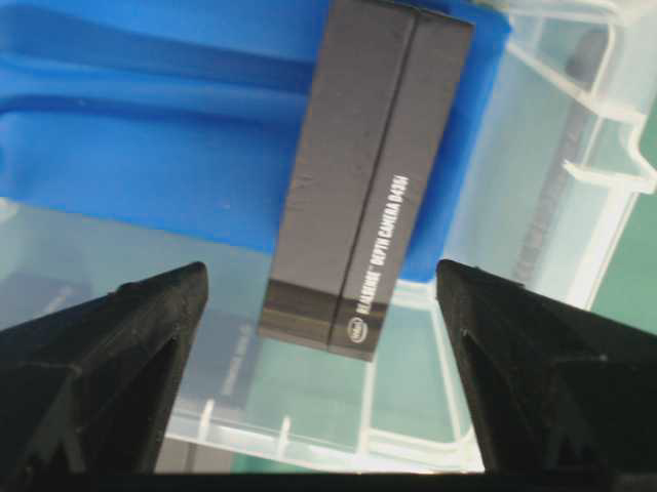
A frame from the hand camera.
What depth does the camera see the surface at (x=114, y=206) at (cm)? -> around 36.6 centimeters
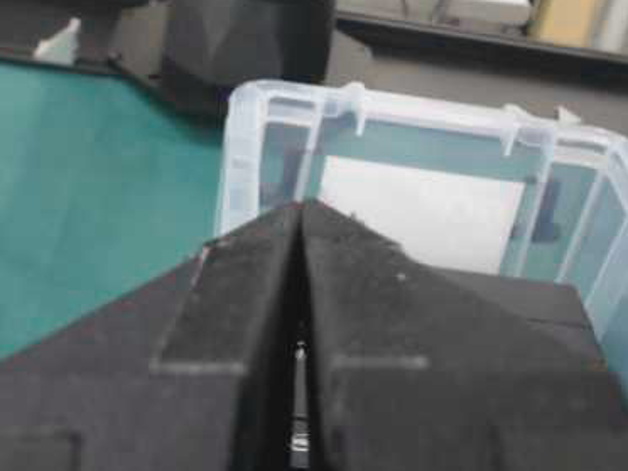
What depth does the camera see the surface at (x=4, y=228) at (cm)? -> around 61.3 centimeters
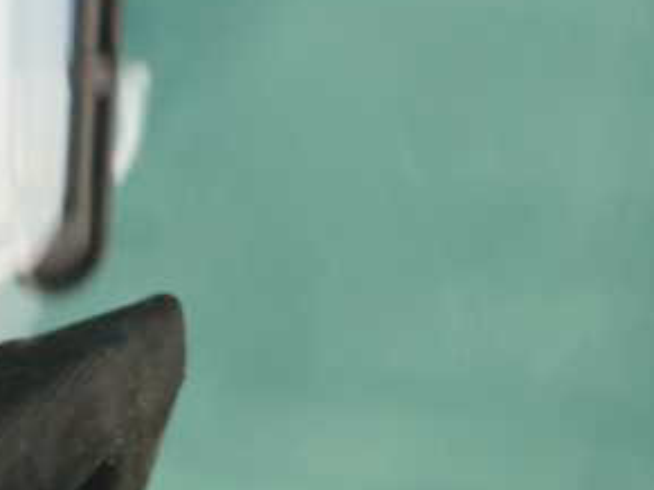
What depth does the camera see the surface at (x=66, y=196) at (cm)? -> around 29.8 centimeters
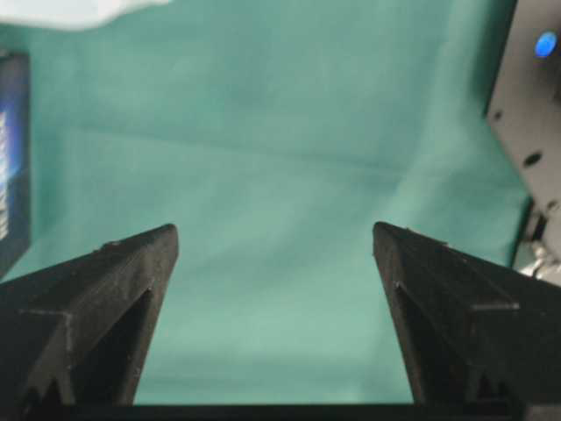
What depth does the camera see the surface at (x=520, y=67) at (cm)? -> around 34.9 centimeters
